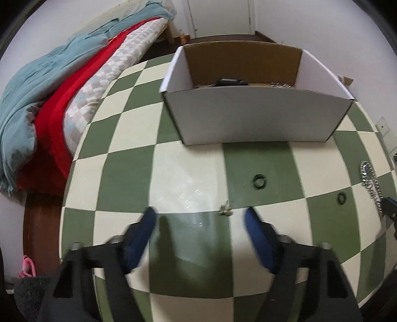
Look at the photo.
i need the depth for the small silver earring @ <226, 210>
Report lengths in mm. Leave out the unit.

128

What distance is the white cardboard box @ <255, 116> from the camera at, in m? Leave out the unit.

0.120

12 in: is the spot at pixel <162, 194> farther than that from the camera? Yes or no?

No

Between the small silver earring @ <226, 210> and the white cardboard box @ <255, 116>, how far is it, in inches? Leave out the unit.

3.4

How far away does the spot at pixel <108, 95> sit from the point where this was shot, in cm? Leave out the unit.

26.4

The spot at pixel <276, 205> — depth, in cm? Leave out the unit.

12.1

